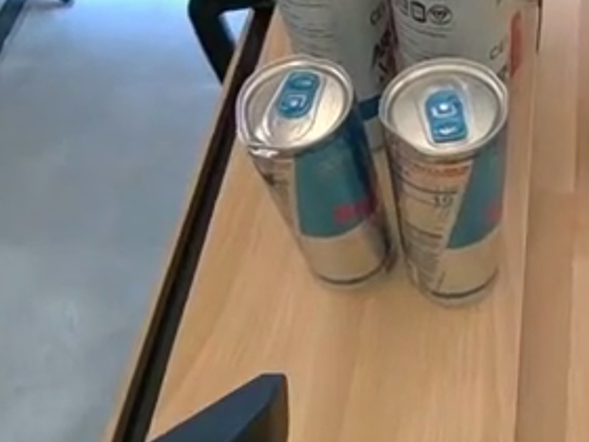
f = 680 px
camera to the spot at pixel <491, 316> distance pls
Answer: It's roughly 35.9 cm from the lens.
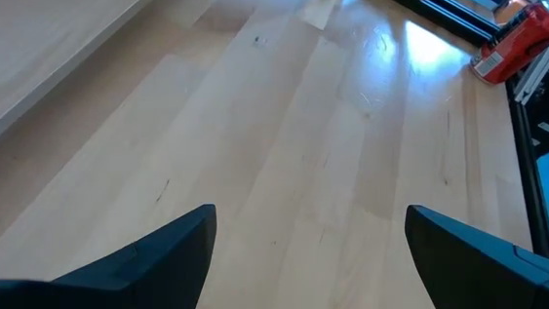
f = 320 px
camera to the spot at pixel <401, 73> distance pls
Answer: It's roughly 45.0 cm from the lens.
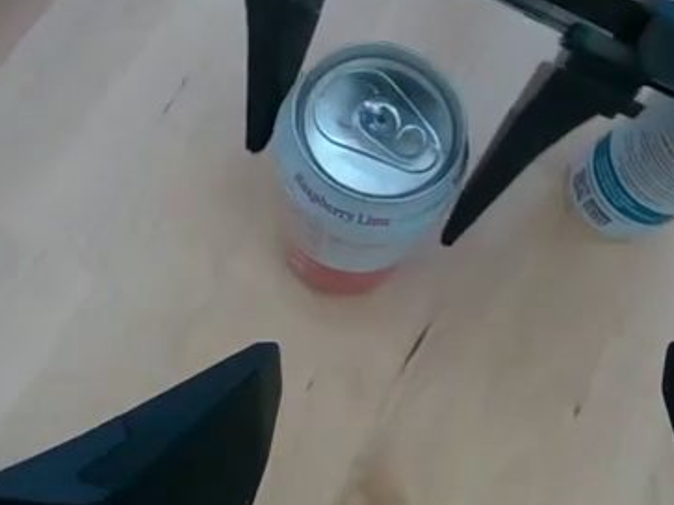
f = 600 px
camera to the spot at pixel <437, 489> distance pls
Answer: It's roughly 27.5 cm from the lens.
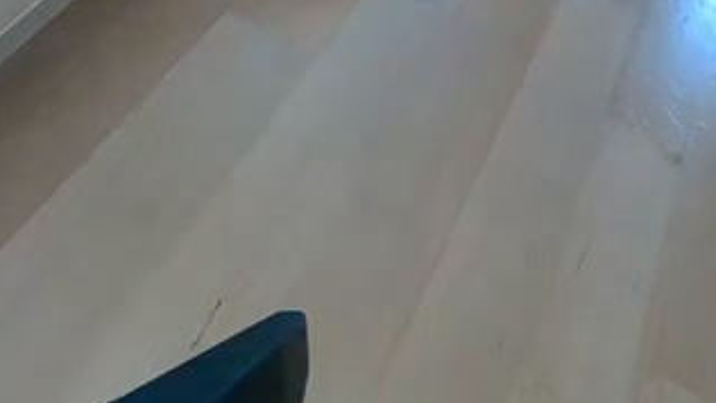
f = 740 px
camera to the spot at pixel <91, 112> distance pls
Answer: It's roughly 30.8 cm from the lens.
